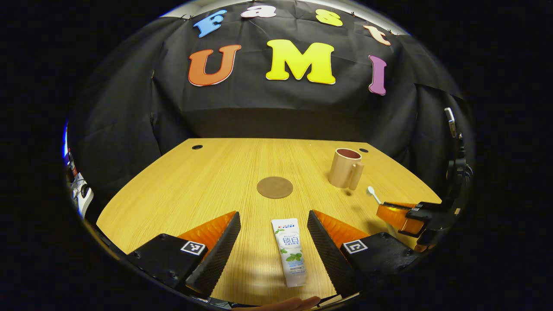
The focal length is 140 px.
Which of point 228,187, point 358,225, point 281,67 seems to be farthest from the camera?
point 281,67

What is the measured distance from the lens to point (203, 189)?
30.9 cm

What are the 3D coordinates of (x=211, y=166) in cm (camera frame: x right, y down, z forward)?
(-20.6, 2.4, 41.8)

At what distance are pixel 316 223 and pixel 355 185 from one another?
0.243 meters

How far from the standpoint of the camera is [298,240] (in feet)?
0.614

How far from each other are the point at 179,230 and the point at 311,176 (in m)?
0.373

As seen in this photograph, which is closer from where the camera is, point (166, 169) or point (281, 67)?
point (166, 169)

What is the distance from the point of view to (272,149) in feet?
1.859

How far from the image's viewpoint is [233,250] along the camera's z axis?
0.173 m

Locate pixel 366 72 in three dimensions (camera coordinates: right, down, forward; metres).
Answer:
(0.491, -0.531, 0.470)

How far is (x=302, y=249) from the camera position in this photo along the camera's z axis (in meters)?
0.182

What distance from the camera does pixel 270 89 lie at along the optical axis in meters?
0.561

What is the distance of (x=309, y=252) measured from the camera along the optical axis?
0.175 meters

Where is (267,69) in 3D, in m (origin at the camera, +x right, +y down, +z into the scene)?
(-0.034, -0.476, 0.513)

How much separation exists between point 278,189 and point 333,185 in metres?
0.153

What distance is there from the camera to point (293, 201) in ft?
0.975

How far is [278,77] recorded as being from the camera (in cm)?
53.3

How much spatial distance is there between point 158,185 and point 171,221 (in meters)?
0.168

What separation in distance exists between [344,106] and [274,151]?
0.443 metres

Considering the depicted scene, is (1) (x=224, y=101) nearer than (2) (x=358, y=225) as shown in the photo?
No

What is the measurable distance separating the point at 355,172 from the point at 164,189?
1.638ft

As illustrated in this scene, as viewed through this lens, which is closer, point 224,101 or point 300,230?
point 300,230

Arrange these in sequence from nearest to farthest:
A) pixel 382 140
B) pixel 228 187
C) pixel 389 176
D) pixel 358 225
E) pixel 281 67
pixel 358 225 < pixel 228 187 < pixel 389 176 < pixel 281 67 < pixel 382 140
